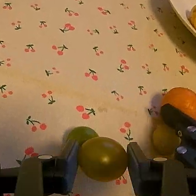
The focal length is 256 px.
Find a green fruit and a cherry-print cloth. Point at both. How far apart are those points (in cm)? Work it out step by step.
Green fruit: at (104, 162), depth ~ 14.4 cm
Cherry-print cloth: at (48, 45), depth ~ 26.0 cm
Offset in the image plane ~ 10.4 cm
Depth offset = 26.0 - 14.4 = 11.6 cm
Distance = sqrt(offset in the image plane**2 + depth offset**2) = sqrt(10.4**2 + 11.6**2) = 15.6 cm
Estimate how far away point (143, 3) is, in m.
0.369
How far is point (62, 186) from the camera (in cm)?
9.8
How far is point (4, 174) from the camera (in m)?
0.093
